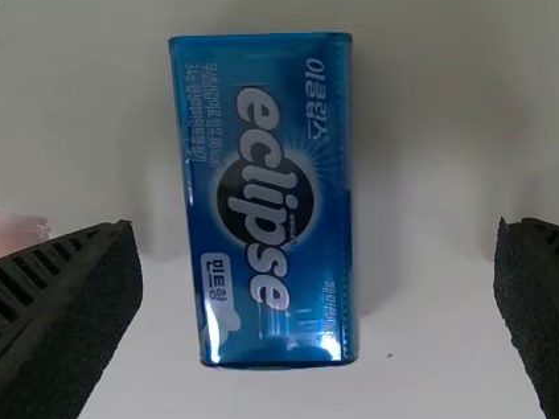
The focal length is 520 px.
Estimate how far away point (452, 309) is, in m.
0.143
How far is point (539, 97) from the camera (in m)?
0.130
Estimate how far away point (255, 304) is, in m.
0.118
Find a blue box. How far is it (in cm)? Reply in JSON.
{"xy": [262, 99], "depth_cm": 10.8}
